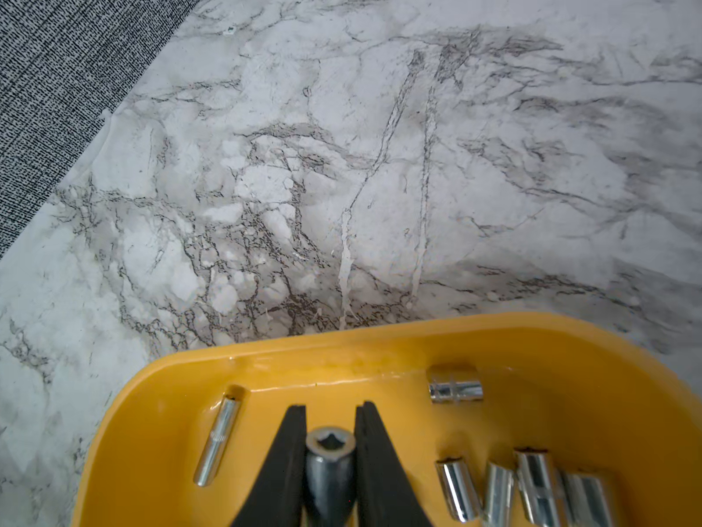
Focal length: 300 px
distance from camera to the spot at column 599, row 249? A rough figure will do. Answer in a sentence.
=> The spot at column 599, row 249 is at a depth of 17 centimeters.
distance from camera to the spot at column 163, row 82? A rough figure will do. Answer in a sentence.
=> The spot at column 163, row 82 is at a depth of 33 centimeters.
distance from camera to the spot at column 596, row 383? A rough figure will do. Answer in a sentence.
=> The spot at column 596, row 383 is at a depth of 13 centimeters.
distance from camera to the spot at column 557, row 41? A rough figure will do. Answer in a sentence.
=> The spot at column 557, row 41 is at a depth of 22 centimeters.
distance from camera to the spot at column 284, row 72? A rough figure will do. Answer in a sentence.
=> The spot at column 284, row 72 is at a depth of 28 centimeters.
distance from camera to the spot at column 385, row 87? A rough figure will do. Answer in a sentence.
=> The spot at column 385, row 87 is at a depth of 25 centimeters.
